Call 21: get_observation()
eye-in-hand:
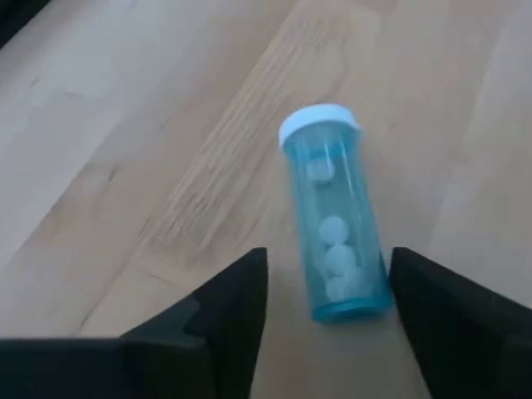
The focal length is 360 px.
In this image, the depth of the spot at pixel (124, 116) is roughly 0.158 metres.
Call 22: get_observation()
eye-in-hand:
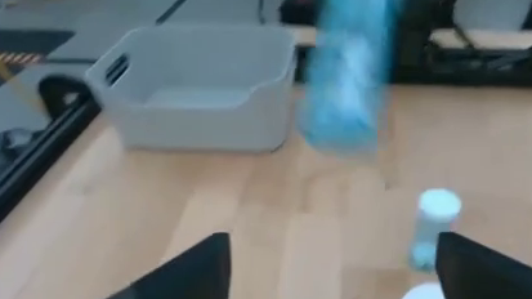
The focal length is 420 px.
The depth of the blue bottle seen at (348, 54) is 0.124 metres.
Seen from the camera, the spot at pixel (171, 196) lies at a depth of 0.384 metres.
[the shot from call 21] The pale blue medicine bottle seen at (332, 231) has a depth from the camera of 0.095 metres.
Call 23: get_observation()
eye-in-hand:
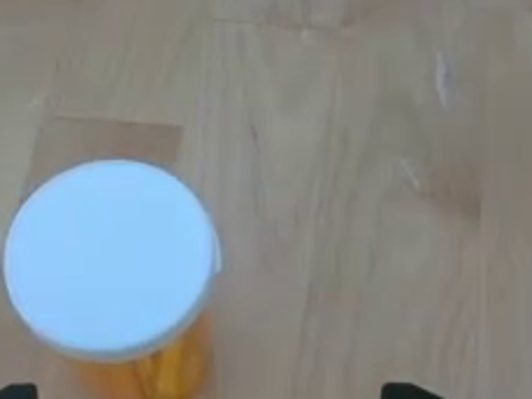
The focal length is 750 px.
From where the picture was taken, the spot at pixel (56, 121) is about 0.250 metres away.
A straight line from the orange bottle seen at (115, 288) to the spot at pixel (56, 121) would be 0.117 metres long.
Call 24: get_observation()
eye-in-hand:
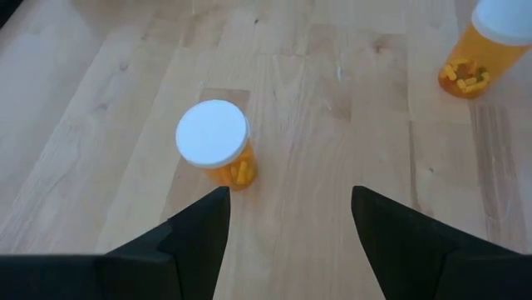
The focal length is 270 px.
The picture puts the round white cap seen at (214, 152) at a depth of 0.157 metres.
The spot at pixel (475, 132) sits 0.210 metres from the camera.
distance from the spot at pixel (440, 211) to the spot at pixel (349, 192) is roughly 0.064 metres
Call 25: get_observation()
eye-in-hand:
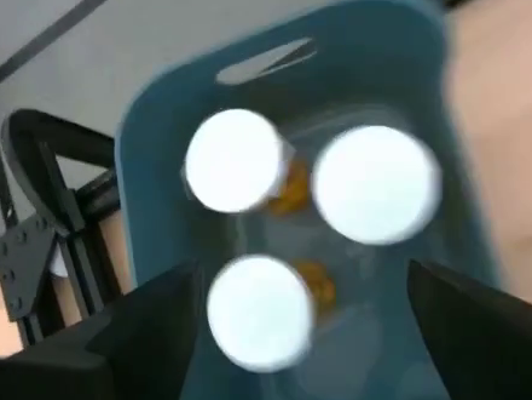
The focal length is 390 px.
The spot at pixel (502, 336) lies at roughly 0.068 metres from the camera.
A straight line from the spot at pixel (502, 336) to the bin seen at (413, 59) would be 0.124 metres long.
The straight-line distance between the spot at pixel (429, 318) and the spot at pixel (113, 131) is 1.387 metres.
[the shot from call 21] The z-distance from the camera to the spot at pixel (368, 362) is 0.091 metres.
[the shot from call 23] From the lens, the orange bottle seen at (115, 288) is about 0.149 metres away.
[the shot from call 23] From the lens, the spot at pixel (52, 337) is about 0.144 metres away.
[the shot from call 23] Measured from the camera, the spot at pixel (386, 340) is 0.213 metres away.
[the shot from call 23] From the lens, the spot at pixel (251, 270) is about 0.223 metres away.
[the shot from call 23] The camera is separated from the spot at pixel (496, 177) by 0.241 metres.
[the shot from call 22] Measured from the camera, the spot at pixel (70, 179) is 0.417 metres away.
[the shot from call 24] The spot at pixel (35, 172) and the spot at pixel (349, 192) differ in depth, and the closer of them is the spot at pixel (349, 192).
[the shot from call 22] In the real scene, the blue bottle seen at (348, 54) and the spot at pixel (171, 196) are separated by 0.291 metres, point to point.
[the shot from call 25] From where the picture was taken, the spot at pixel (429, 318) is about 0.093 metres away.
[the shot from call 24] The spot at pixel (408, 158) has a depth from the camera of 0.208 metres.
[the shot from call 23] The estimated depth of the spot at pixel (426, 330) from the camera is 0.215 metres.
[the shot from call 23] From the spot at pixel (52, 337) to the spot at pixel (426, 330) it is 0.112 metres.
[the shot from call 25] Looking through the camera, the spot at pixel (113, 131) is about 1.337 metres away.
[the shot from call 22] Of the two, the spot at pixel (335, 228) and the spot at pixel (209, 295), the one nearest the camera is the spot at pixel (209, 295).
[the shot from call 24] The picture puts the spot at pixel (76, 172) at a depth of 0.238 metres.
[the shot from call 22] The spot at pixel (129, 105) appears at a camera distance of 0.409 metres.
